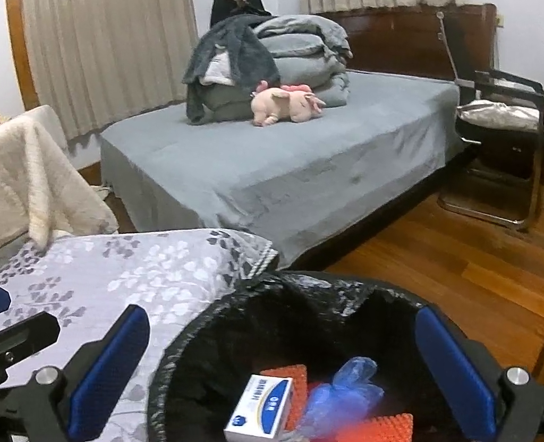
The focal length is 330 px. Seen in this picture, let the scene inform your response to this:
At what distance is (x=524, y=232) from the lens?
1150mm

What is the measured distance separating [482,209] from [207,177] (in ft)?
4.15

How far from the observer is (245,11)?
2.52m

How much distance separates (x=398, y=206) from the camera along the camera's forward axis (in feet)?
4.95

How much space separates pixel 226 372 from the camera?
37.1 cm

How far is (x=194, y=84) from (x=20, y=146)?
109.4 centimetres

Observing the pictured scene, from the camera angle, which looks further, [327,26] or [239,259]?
[327,26]

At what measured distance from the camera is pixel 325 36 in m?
1.34

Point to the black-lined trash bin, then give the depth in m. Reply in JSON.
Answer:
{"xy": [197, 349], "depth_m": 0.340}

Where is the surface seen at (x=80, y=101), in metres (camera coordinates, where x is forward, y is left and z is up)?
(2.183, 1.561, 0.963)

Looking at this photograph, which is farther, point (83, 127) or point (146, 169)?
point (83, 127)

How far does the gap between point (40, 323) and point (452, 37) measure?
61.30 inches

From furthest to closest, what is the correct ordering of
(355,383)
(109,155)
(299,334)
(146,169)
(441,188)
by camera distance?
(109,155)
(441,188)
(146,169)
(299,334)
(355,383)

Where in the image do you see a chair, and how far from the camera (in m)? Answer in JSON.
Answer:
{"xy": [505, 120], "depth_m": 1.049}

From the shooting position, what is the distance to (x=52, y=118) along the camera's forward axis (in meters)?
1.68

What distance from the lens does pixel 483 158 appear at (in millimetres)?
1715

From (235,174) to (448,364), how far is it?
84.5 cm

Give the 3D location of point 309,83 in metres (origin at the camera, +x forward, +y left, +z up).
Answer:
(1.428, -0.172, 0.647)

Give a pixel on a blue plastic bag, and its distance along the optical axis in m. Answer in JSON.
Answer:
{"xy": [343, 389], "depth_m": 0.360}

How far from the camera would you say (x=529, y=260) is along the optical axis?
1011mm
